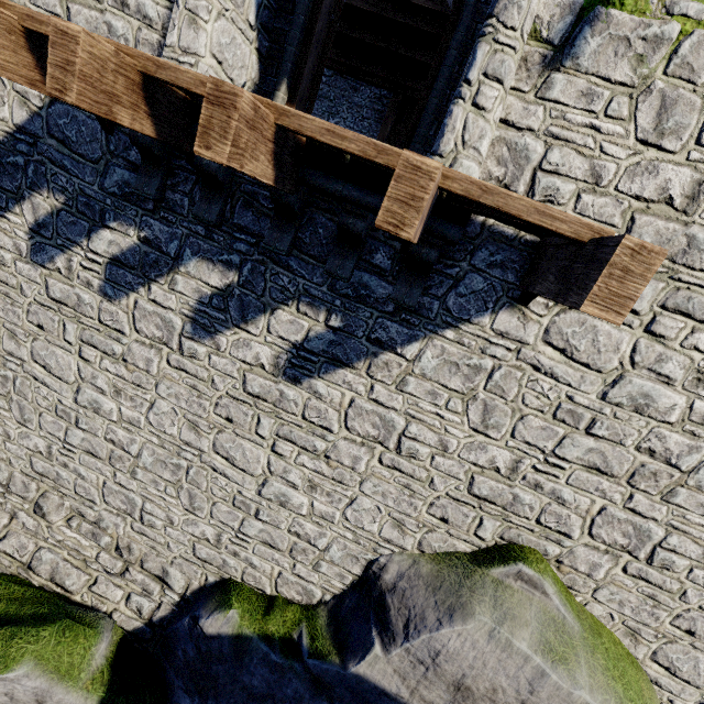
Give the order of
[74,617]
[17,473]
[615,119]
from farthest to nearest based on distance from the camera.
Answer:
[17,473] > [74,617] > [615,119]

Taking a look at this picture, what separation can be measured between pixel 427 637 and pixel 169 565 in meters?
4.76

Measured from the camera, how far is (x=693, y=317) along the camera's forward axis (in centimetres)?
380

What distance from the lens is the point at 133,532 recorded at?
6543 millimetres

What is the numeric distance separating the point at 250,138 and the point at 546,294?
2807 mm

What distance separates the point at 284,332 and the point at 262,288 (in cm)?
66

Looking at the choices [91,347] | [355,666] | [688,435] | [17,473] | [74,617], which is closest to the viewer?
[688,435]

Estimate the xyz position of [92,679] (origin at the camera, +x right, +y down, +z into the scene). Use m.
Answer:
(-4.30, 5.43, 5.84)

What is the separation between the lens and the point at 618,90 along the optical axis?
11.3ft

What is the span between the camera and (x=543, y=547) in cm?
488

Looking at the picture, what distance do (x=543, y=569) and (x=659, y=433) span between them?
88.9 inches

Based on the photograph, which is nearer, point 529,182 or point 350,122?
point 529,182

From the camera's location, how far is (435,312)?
14.3 feet

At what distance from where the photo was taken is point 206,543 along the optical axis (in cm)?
622

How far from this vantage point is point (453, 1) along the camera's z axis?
4.42m

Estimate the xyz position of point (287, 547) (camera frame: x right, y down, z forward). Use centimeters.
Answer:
(-107, 324, 585)

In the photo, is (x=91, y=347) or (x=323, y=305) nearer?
(x=323, y=305)

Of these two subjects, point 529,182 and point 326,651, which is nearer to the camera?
point 529,182

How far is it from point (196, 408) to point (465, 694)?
5.38 m

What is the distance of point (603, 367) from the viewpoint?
412 centimetres

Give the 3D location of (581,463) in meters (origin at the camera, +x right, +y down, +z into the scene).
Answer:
(2.91, 1.42, 4.47)

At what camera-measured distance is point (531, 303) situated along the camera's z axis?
13.5ft

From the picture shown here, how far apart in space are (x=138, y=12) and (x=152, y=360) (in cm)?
438
